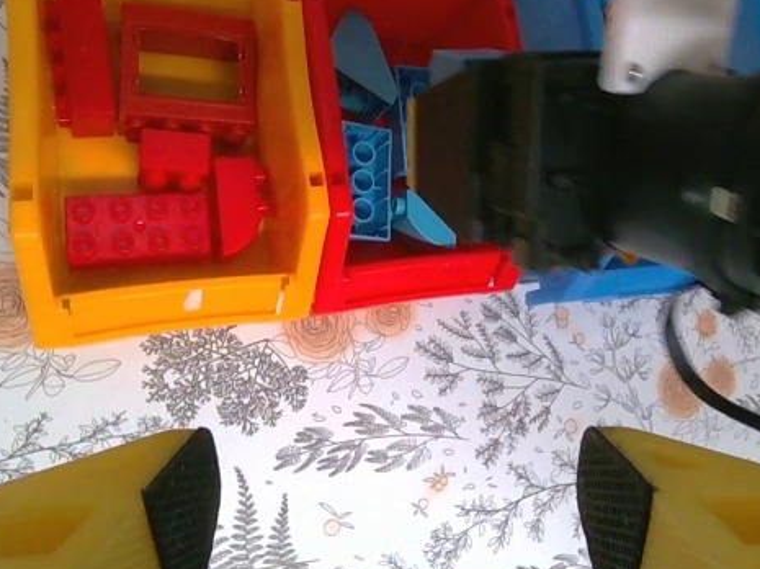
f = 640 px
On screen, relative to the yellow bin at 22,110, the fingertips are lower.
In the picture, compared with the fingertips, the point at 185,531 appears lower.
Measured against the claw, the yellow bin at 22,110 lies left.
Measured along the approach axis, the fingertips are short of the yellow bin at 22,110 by 16.0 centimetres.
